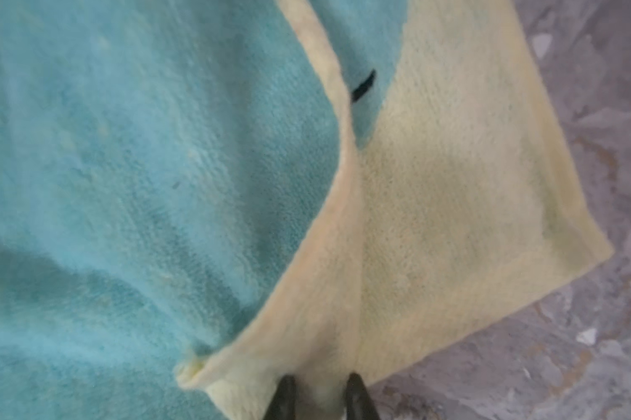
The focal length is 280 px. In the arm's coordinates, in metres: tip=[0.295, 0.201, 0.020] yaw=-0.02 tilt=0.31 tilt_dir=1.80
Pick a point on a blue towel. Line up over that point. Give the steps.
Blue towel: at (136, 123)
Where the gripper would land: (318, 390)
Offset right in the image ≈ -0.045 m
Offset up in the image ≈ 0.079 m
Image right, in the arm's axes = (cos(yaw), sin(yaw)) = (cos(-0.02), sin(-0.02)) = (1.000, -0.020)
Image up, in the arm's axes = (-sin(yaw), cos(yaw)) = (0.020, 1.000)
Move = offset right * image right + offset up * image up = -0.045 * (1.000, -0.020) + 0.079 * (0.020, 1.000) = (-0.043, 0.080) m
Target = tip + move = (0.295, 0.201) + (-0.043, 0.080) = (0.252, 0.281) m
Distance to move = sqrt((-0.043)^2 + 0.080^2) = 0.091 m
Already lined up (within 0.02 m)? 0.091 >= 0.02, so no
